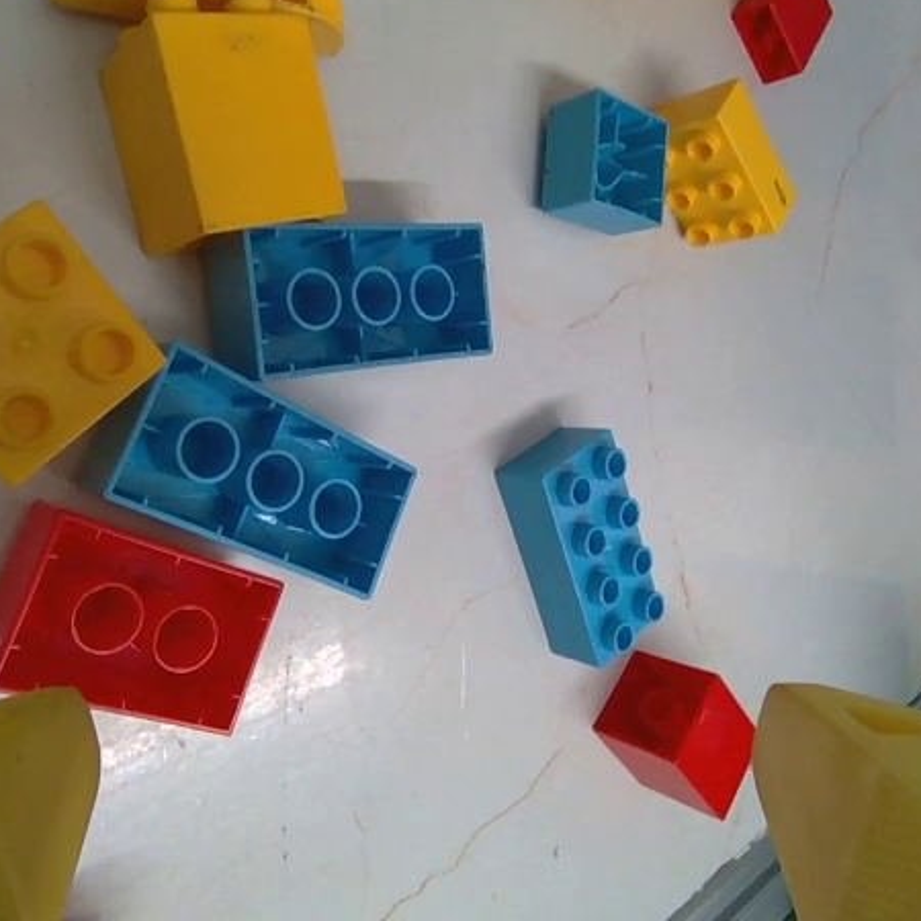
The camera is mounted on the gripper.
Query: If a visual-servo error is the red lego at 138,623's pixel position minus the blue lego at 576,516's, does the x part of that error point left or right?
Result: left
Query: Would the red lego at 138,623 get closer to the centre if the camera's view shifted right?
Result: no
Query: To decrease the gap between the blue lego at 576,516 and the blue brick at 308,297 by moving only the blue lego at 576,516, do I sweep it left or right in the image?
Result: left
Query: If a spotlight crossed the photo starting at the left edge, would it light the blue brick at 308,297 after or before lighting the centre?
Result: before
